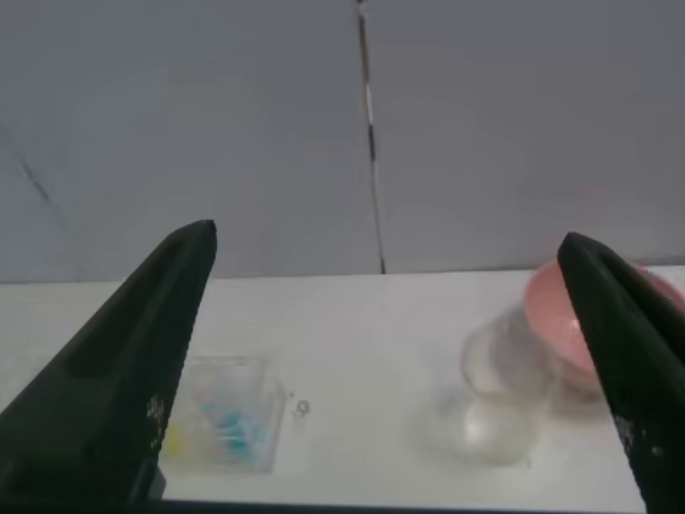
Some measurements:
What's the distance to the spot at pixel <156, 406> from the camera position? approximately 8.4 cm
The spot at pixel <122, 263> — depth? approximately 61.4 cm
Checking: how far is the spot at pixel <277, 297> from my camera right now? approximately 58.6 cm
